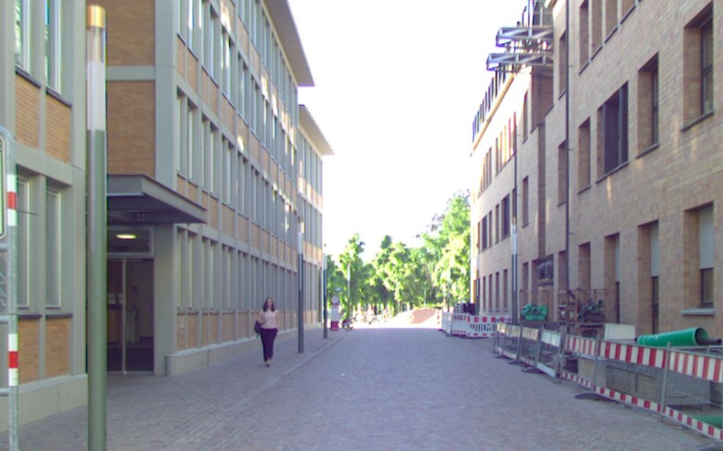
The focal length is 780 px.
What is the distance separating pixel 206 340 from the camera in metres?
21.3

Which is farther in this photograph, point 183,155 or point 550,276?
point 550,276

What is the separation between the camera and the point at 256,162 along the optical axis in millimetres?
29898

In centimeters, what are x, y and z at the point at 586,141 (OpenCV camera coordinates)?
(731, -262, 2553)

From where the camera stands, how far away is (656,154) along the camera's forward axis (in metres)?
18.0

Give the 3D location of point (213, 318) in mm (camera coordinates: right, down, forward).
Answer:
(-4197, 2587, 22058)

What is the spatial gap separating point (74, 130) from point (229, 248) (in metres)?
12.7

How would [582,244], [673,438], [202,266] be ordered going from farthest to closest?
[582,244] → [202,266] → [673,438]

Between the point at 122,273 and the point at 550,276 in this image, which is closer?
the point at 122,273

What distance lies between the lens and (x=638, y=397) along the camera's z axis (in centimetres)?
1129

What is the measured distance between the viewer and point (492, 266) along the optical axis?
149 feet

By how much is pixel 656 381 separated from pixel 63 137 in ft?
32.2

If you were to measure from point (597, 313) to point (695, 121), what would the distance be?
6.13 metres

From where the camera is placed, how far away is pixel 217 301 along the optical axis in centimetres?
2256

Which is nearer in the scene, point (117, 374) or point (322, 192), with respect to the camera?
point (117, 374)

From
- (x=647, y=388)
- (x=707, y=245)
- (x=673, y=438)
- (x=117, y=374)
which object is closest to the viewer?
(x=673, y=438)

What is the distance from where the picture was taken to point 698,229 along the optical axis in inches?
636

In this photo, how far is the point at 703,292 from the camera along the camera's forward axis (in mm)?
16006

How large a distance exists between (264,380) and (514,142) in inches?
1002

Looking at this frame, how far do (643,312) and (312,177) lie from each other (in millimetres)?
38011

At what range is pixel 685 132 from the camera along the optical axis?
53.4ft

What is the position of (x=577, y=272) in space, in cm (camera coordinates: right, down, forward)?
(703, 150, 2527)

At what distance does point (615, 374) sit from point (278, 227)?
23284mm
